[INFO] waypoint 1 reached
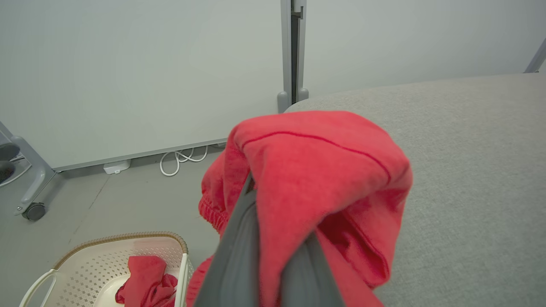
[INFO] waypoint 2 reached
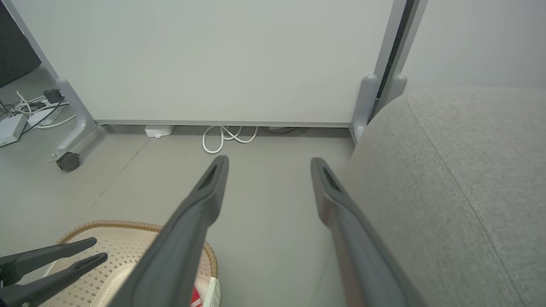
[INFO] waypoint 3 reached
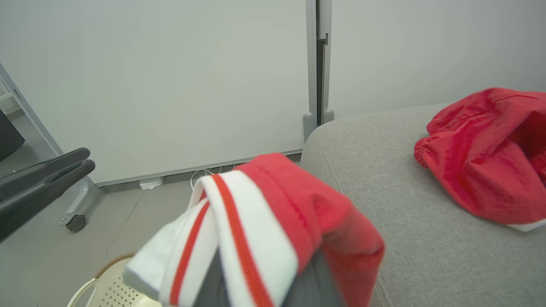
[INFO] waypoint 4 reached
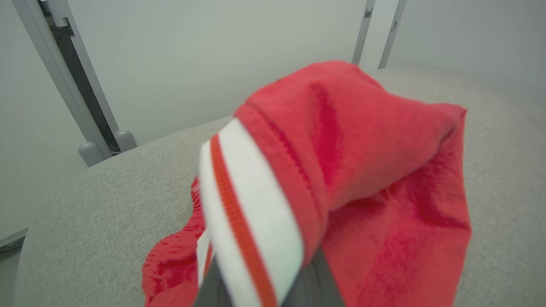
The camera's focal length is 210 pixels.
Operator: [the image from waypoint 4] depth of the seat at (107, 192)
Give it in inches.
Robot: 9 inches.
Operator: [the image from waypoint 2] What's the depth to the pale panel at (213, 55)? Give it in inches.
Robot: Somewhere near 22 inches.
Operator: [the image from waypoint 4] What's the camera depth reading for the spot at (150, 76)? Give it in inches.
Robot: 20 inches, roughly.
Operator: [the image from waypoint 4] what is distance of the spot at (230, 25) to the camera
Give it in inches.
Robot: It's roughly 22 inches from the lens.
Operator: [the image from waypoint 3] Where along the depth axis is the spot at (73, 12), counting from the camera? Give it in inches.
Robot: Approximately 21 inches.
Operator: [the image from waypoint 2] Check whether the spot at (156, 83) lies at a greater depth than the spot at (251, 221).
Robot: Yes.
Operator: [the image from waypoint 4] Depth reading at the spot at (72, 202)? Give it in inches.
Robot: That's 9 inches.
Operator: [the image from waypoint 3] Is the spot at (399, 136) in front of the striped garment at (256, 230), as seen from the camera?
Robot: No.
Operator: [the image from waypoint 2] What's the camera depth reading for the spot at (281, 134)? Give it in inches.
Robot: It's roughly 30 inches from the lens.
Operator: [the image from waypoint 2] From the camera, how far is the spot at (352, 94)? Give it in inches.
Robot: Somewhere near 24 inches.
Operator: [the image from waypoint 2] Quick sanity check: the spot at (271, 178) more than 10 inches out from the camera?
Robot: Yes.
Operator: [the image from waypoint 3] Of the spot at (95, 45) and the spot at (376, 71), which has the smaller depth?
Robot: The spot at (95, 45) is nearer the lens.
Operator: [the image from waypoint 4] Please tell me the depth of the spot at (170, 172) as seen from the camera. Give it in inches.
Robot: Estimated at 10 inches.
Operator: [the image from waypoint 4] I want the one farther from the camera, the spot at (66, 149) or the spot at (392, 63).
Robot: It would be the spot at (392, 63).
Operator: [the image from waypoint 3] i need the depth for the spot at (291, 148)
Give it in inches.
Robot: The depth is 34 inches.
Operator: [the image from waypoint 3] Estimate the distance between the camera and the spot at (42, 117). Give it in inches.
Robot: I'd say 27 inches.
